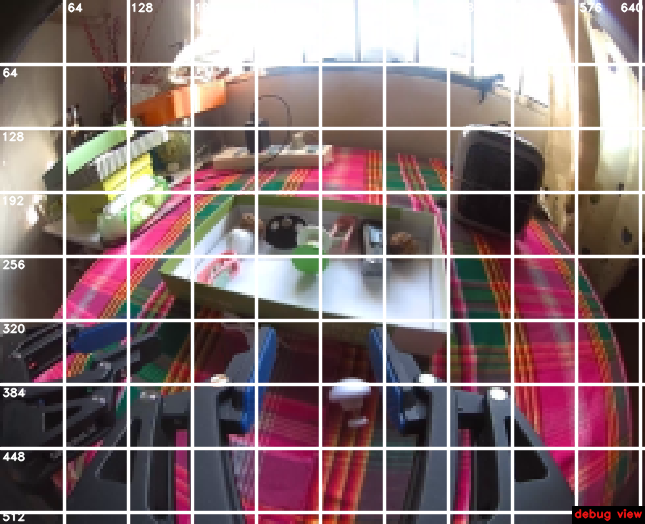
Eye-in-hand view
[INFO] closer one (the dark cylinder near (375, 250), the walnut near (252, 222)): The dark cylinder
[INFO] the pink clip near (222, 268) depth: 0.22 m
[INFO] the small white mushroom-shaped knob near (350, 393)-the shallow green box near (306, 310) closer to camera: The small white mushroom-shaped knob
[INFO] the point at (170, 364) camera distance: 0.17 m
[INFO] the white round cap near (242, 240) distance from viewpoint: 0.24 m
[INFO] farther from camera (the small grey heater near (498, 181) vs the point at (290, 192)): The point at (290, 192)
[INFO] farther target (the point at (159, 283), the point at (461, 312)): The point at (159, 283)
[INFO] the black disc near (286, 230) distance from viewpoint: 0.26 m
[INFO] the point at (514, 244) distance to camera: 0.26 m
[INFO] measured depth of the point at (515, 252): 0.25 m
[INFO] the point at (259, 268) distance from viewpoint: 0.24 m
